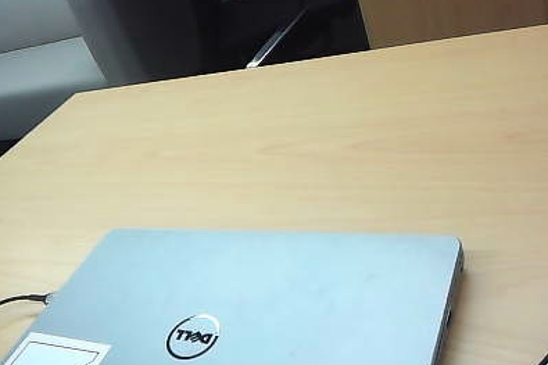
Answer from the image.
Checking: how far is the Dell logo at x=193, y=335 from the laptop at x=283, y=349 in millimetres?
Roughly 71 millimeters.
What's the depth of the laptop at x=283, y=349 in this frame in millimetres?
I'd estimate 405 millimeters.
Before I do anything, I need to know how wide the Dell logo at x=193, y=335 is. (in millimetres)
Looks like 40 millimeters.
